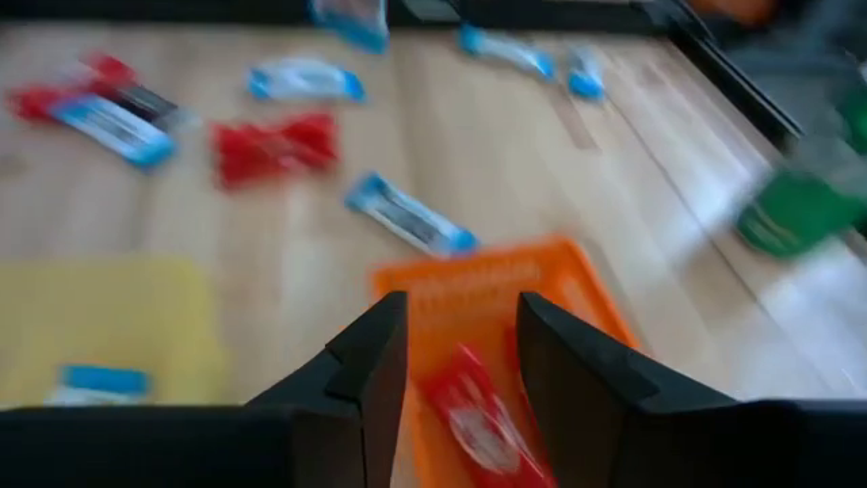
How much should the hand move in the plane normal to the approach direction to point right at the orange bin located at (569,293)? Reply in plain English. It's 64 millimetres right and 54 millimetres down in the gripper's frame.
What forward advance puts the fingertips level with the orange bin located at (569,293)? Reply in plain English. Around 118 millimetres forward.
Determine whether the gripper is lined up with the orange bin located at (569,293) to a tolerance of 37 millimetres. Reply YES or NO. NO.
